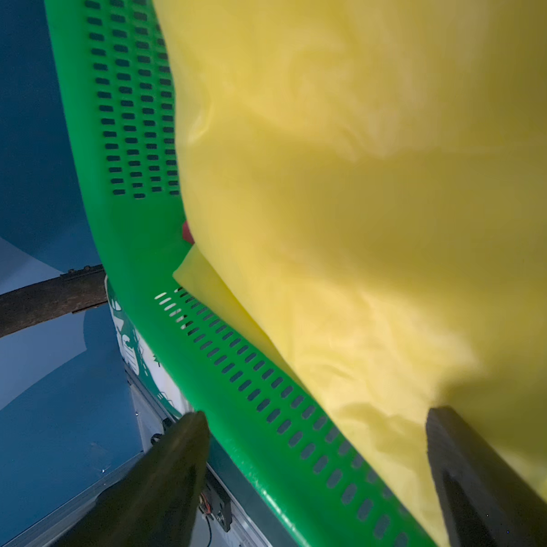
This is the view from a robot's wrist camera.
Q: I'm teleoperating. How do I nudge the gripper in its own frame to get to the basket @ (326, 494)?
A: 0.3 in right, then 1.5 in down, then 0.2 in forward.
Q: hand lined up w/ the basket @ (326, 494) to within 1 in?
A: No.
